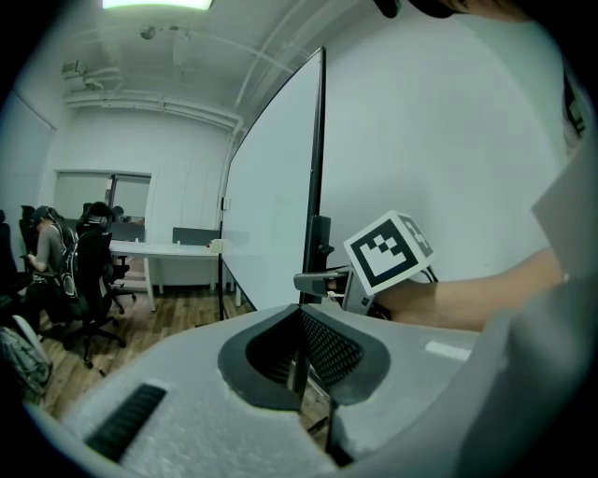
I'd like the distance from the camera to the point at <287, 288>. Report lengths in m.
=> The camera is 0.286 m from the point at <287, 288>.
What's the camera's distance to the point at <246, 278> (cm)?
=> The camera is 53.4 cm from the point at <246, 278>.
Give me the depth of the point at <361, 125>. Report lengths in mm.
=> 688 mm.
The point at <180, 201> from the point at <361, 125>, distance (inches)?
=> Around 97.5 in.
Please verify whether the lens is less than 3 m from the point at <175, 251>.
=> Yes.
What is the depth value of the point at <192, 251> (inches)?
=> It's roughly 57.0 in from the lens.
